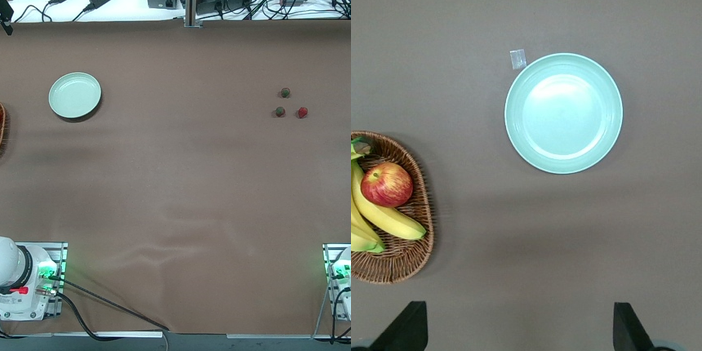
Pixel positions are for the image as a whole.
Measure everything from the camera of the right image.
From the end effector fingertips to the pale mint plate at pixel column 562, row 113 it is 0.431 metres.
